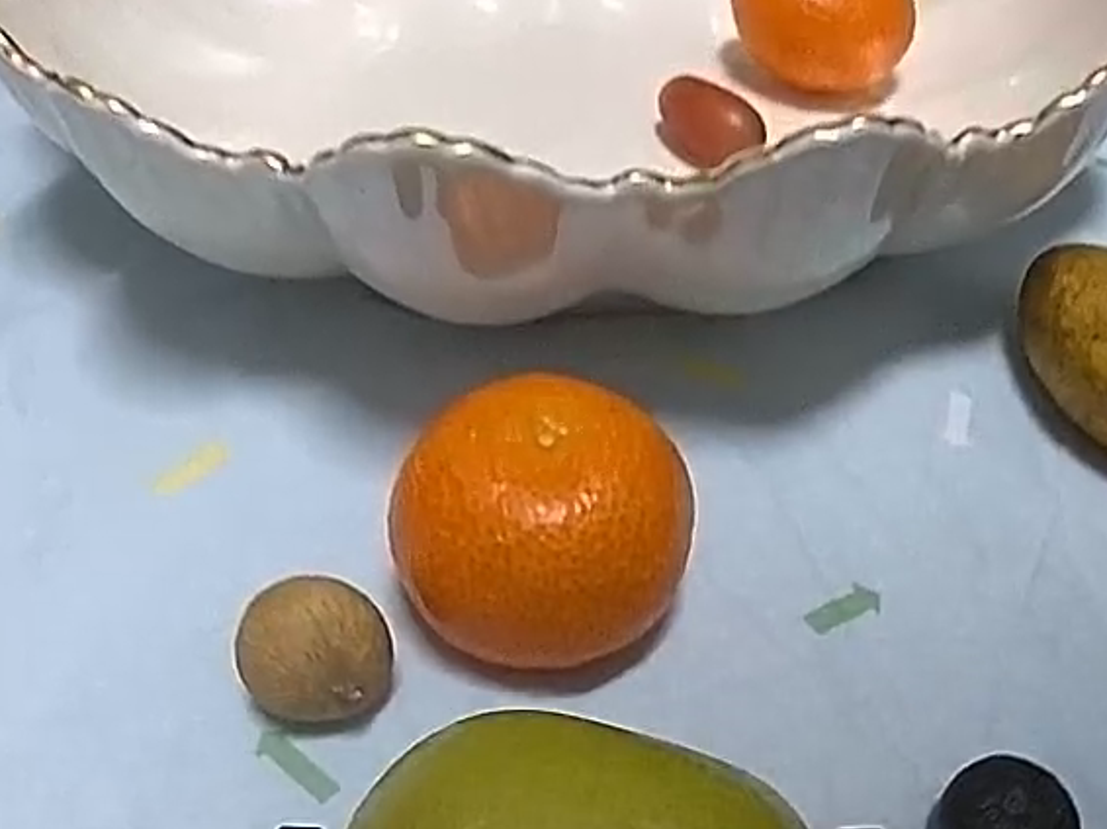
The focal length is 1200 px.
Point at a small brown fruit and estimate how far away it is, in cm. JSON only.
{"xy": [308, 654], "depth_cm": 16.6}
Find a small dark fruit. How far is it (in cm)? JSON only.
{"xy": [1004, 828], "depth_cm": 15.3}
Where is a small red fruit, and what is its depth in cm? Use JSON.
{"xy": [712, 118], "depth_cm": 25.6}
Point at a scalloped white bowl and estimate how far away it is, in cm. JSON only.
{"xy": [120, 110], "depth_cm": 16.7}
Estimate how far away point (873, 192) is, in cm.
17.6
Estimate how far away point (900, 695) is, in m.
0.179
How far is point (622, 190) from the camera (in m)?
0.170
